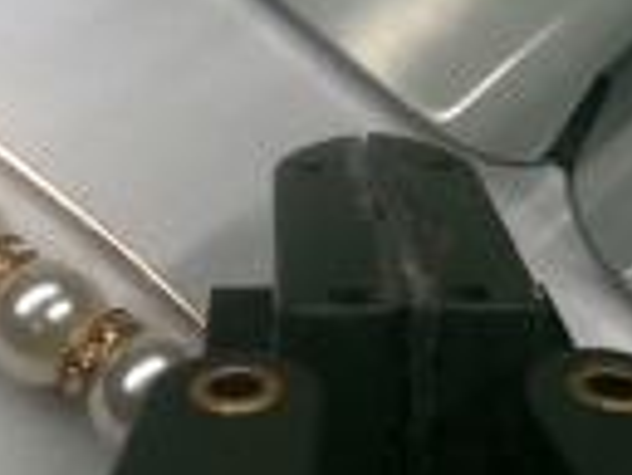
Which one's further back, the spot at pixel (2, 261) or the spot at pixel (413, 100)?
the spot at pixel (413, 100)
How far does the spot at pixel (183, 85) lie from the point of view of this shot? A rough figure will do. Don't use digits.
twelve centimetres
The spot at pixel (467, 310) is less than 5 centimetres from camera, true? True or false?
false
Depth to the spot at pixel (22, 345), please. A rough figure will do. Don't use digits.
ten centimetres
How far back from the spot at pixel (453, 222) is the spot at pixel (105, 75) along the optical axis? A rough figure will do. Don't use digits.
three centimetres
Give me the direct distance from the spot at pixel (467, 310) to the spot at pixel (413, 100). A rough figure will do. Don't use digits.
five centimetres
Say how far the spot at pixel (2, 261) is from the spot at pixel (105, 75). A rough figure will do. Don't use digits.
three centimetres
